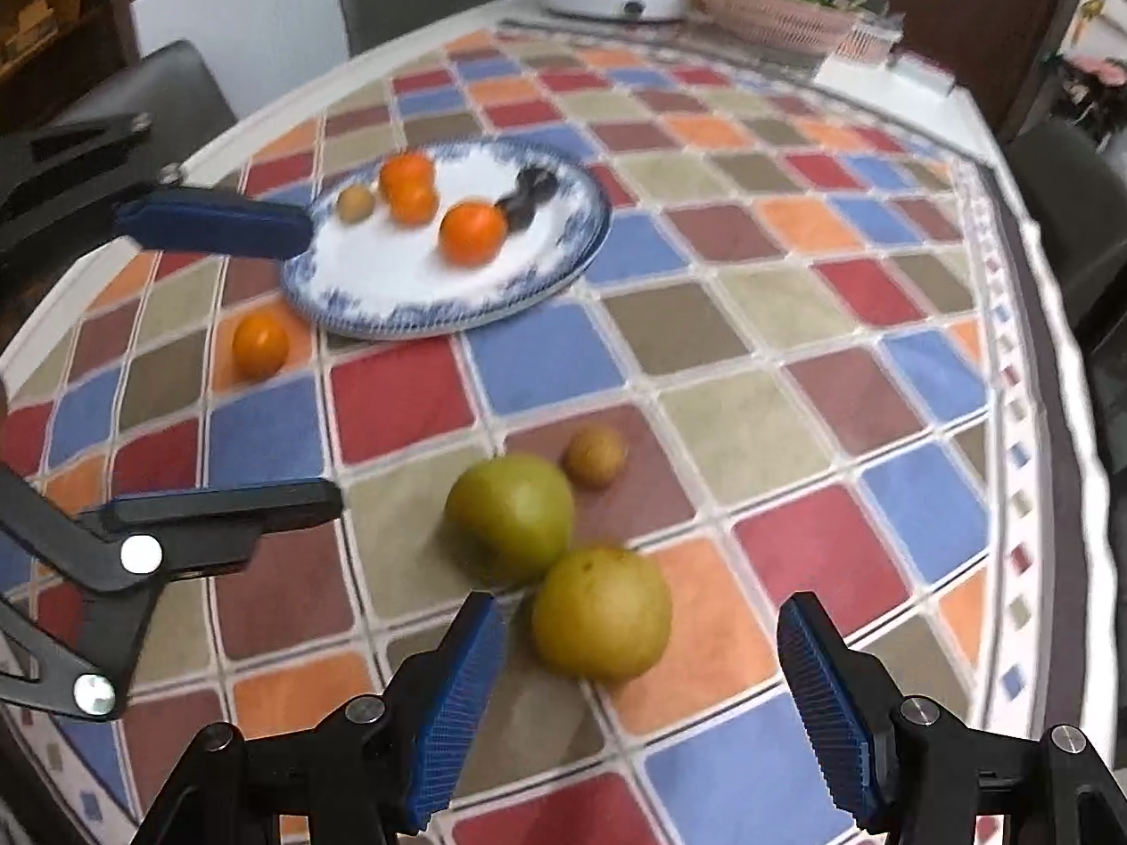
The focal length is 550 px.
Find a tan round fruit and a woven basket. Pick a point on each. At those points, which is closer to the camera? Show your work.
Tan round fruit: pixel (600, 622), depth ≈ 16.7 cm
Woven basket: pixel (769, 19), depth ≈ 54.6 cm
Depths: 16.7 < 54.6
Closer to the camera: tan round fruit
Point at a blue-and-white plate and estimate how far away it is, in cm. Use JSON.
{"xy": [377, 276], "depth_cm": 29.1}
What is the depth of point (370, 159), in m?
0.371
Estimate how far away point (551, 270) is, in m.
0.291
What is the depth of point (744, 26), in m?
0.577
